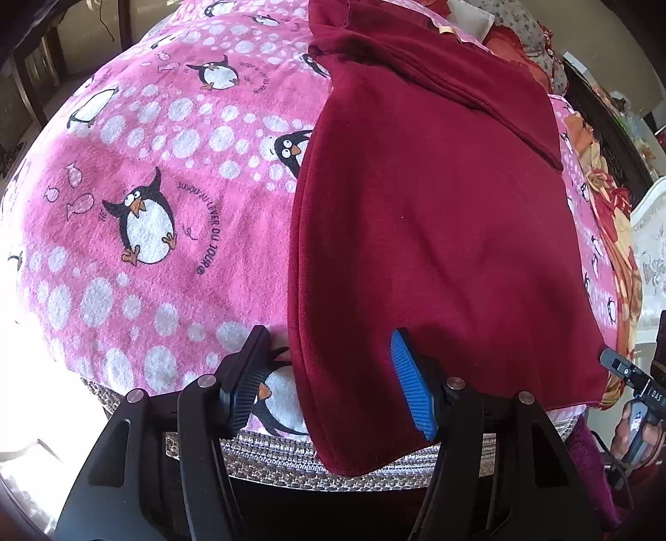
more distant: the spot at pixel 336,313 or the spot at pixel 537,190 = The spot at pixel 537,190.
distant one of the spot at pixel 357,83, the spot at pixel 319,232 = The spot at pixel 357,83.
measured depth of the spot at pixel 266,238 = 13.2 centimetres.
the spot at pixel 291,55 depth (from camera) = 18.2 centimetres.
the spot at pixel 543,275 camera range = 16.9 centimetres.
